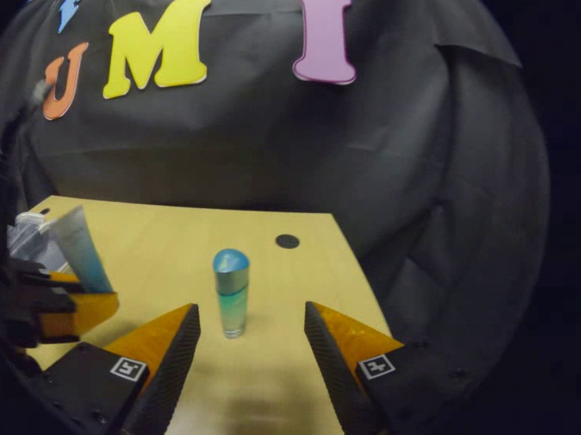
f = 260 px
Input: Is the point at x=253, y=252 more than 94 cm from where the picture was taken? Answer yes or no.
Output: no
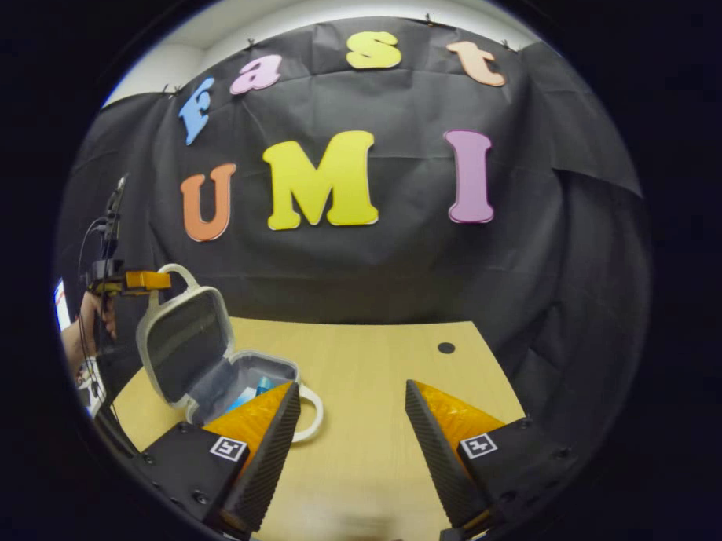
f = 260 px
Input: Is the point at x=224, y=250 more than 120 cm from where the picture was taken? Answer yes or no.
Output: no
